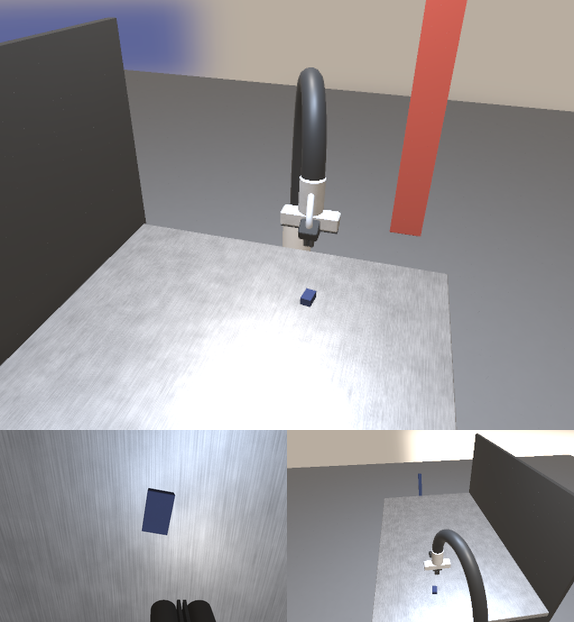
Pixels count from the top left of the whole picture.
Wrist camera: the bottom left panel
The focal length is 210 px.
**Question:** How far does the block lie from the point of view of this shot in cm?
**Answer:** ~19.4 cm

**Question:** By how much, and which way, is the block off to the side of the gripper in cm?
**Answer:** Left: 0.8 cm

